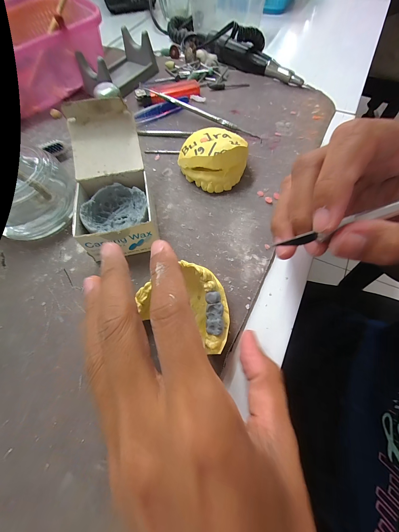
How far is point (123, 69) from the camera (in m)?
0.275
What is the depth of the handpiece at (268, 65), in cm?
29.7
